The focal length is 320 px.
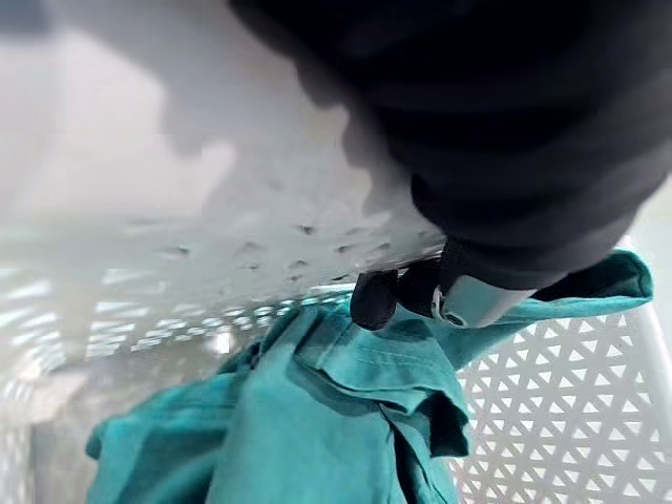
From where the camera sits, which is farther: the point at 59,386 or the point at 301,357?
the point at 59,386

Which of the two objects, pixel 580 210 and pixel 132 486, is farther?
pixel 132 486

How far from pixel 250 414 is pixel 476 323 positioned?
0.101 meters

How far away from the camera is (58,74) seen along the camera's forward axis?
0.044m

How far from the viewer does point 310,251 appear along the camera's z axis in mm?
122

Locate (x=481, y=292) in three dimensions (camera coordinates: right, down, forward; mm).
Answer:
(42, 9, 98)

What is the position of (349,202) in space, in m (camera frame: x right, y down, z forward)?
(0.001, -0.018, 0.093)

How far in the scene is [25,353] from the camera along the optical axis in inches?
6.28

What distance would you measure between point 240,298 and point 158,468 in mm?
81

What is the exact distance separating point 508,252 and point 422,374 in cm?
8.8

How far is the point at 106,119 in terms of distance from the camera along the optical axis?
0.168 feet

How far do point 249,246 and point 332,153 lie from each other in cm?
4.7

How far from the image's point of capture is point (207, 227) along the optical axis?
8.8 centimetres

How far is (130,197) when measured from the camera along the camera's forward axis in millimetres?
70

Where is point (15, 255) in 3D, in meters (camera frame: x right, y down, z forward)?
(-0.083, -0.002, 0.079)

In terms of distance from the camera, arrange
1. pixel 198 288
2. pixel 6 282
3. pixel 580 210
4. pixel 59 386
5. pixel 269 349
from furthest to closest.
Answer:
pixel 59 386 → pixel 269 349 → pixel 198 288 → pixel 6 282 → pixel 580 210

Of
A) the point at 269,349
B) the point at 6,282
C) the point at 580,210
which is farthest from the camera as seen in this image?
the point at 269,349

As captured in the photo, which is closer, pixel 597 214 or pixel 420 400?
pixel 597 214

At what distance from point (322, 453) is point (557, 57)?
0.158m

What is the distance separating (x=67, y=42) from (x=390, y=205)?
0.079 m

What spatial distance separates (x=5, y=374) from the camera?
0.164 meters

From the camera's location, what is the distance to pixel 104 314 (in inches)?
5.54

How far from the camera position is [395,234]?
0.123 meters
